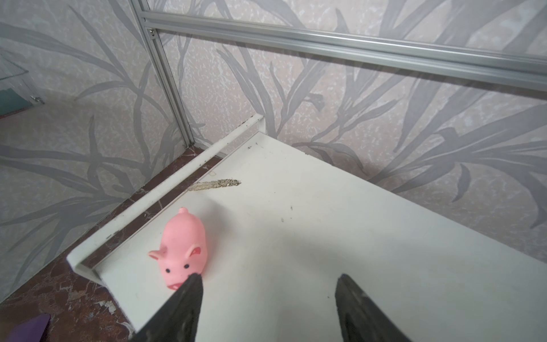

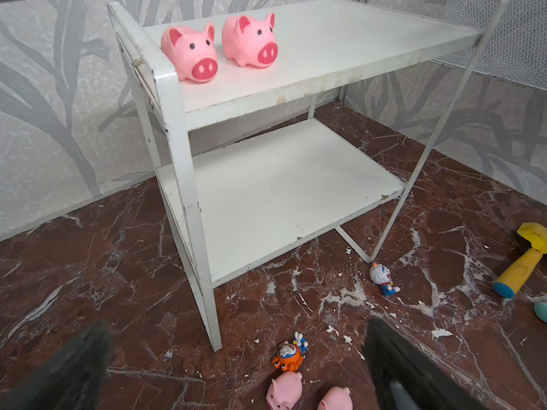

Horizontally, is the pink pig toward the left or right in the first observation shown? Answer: left
